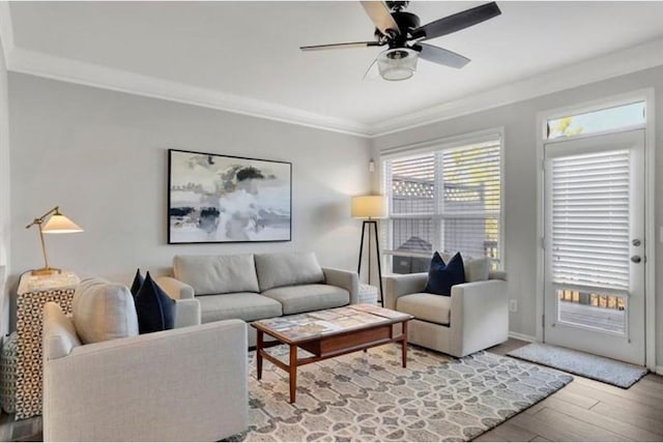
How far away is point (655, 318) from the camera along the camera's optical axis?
10.1ft

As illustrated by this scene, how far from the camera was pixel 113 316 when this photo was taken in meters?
1.79

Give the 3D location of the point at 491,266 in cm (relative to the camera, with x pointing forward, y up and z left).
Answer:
(398, -46, -164)

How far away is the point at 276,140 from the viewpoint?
15.5 feet

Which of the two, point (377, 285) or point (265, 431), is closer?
point (265, 431)

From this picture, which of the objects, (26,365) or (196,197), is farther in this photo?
(196,197)

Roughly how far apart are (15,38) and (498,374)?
448 centimetres

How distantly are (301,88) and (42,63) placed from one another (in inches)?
88.8

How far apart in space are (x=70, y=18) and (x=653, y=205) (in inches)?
179

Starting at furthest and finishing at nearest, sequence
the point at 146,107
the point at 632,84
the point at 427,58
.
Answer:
the point at 146,107 → the point at 632,84 → the point at 427,58

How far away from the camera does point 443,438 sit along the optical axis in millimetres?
2098

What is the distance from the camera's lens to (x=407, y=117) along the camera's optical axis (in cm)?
504

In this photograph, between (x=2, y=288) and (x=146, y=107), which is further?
(x=146, y=107)

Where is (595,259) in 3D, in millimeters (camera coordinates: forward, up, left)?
(3430, -334, -2328)

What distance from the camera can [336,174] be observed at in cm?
530

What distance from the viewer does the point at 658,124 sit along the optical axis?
308cm

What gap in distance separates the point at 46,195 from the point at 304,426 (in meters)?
2.90

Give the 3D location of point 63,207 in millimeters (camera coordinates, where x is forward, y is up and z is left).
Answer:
(3400, 122, 2344)

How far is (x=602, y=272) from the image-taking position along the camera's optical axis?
133 inches

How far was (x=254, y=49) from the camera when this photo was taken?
3.12 meters

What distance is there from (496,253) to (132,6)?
389cm

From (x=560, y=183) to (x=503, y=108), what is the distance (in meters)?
1.01

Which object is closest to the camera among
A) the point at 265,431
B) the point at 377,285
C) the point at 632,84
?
the point at 265,431
